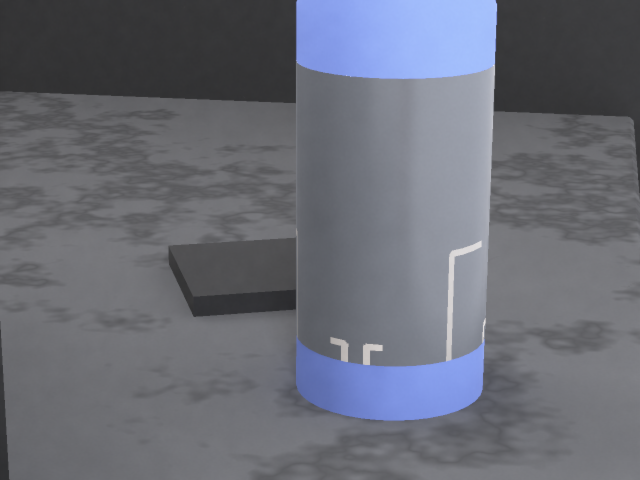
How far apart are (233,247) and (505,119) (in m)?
0.27

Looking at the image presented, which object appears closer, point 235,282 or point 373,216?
point 373,216

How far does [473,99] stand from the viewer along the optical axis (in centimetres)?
38.7

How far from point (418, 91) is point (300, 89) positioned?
1.34 inches

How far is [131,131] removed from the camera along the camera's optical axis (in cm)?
72.9

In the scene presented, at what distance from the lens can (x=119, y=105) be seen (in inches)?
30.94

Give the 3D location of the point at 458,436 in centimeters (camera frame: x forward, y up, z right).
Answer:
(39.4, -5.0, 3.5)

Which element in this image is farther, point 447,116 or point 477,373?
point 477,373

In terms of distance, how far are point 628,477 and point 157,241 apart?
0.23m

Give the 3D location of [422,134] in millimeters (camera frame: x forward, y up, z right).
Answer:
(382, 26, 25)

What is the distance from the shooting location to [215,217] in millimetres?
588

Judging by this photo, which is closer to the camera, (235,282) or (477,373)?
(477,373)

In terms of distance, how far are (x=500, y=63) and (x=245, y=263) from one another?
298 millimetres

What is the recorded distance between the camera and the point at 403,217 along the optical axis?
38.8cm

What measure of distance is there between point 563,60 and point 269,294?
0.33 metres

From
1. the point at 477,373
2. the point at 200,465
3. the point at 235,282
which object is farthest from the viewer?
the point at 235,282

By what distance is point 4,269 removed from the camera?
525 millimetres

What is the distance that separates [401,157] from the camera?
383 mm

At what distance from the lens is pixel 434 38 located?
1.234ft

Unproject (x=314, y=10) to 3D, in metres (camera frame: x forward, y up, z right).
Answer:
(0.384, 0.057, -0.001)

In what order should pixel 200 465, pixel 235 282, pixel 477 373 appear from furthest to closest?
pixel 235 282
pixel 477 373
pixel 200 465

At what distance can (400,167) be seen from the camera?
384 mm

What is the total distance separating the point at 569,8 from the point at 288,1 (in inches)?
5.48
